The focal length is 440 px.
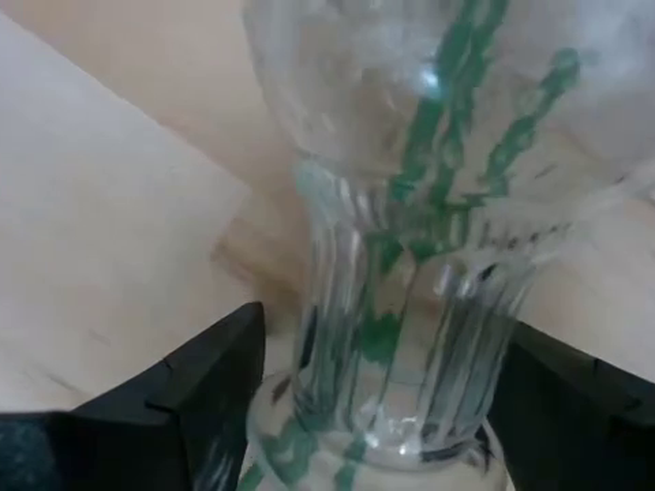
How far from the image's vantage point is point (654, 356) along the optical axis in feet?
0.337

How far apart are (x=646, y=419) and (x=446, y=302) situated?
0.104ft

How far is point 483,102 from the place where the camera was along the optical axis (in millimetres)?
86

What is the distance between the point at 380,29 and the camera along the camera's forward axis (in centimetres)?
8.8

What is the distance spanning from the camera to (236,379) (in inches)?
3.11

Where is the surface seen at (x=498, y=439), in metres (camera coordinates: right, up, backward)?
(0.035, -0.039, -0.089)

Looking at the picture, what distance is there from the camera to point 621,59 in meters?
0.088

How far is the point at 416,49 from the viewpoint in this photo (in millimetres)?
87

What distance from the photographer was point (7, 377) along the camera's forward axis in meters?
0.110

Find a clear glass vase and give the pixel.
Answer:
[429, 259]

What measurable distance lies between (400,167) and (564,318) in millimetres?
55

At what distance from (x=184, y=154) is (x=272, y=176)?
0.021 m

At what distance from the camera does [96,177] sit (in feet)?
0.333

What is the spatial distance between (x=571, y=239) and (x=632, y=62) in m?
0.038

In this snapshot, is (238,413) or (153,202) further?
(153,202)

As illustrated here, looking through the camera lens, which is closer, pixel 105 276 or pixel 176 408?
pixel 176 408

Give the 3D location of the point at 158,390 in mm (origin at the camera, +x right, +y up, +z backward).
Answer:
(-24, -21, -62)
